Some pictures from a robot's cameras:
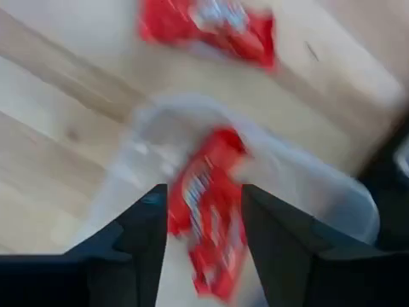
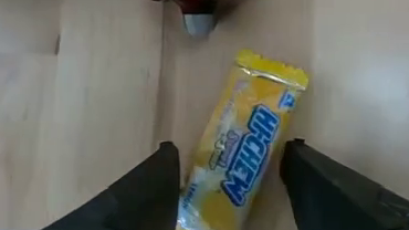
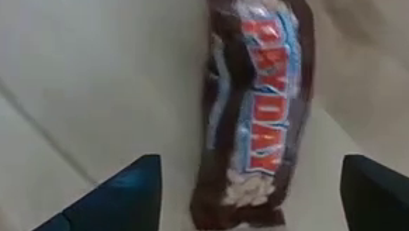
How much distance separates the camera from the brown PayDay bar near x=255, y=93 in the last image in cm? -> 15.3
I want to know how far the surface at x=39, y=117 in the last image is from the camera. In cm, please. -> 17.7
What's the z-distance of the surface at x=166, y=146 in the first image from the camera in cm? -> 19.8
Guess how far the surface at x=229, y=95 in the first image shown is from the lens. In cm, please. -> 19.6
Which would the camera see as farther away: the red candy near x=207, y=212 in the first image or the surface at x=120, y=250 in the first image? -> red candy near x=207, y=212 in the first image
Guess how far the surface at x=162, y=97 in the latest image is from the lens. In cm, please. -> 17.8
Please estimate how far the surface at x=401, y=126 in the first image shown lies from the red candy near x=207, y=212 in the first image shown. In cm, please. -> 16.5
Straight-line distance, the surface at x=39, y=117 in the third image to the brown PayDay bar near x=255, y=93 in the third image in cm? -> 8.4
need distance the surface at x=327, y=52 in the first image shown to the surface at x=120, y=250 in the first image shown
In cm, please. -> 20.0
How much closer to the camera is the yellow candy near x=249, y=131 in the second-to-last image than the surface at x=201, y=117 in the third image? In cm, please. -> 7.6
